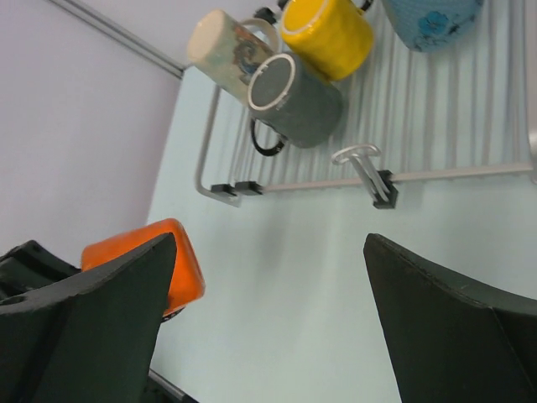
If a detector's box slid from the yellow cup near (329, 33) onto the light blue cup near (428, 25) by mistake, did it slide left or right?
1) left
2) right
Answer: 2
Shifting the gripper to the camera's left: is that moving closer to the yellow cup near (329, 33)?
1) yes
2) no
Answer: 2
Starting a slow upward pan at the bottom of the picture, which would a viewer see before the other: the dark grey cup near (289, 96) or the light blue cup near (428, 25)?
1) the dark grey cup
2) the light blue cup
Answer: 1
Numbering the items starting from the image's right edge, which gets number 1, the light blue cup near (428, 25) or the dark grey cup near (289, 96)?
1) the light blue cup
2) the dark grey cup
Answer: 1
